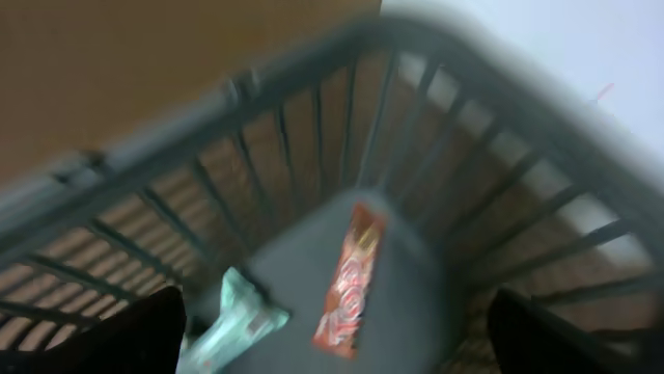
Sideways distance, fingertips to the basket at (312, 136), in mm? 19 left
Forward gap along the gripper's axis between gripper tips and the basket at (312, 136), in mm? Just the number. 229
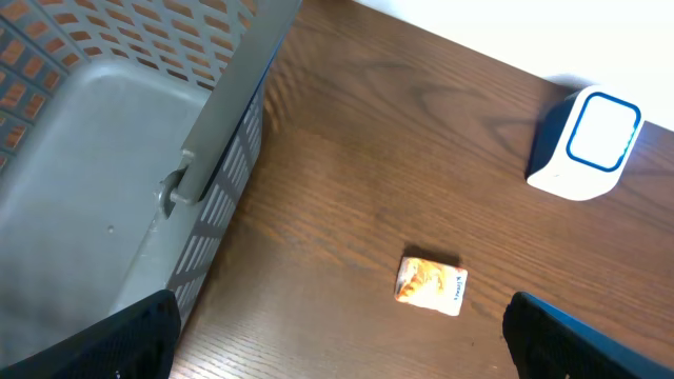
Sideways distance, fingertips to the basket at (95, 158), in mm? 280 left
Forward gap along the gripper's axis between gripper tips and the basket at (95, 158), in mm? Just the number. 292
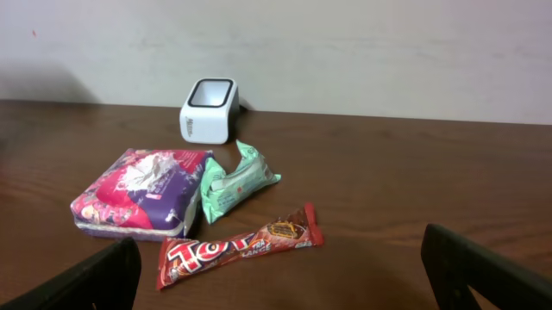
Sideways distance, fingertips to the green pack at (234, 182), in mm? 48 left
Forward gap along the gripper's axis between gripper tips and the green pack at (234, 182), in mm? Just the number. 215
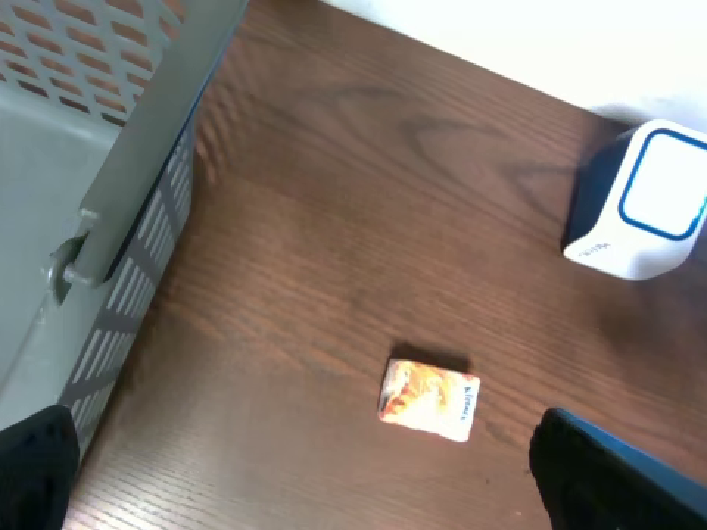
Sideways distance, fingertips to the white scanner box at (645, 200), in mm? 294 right
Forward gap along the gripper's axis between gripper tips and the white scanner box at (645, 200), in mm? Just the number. 318
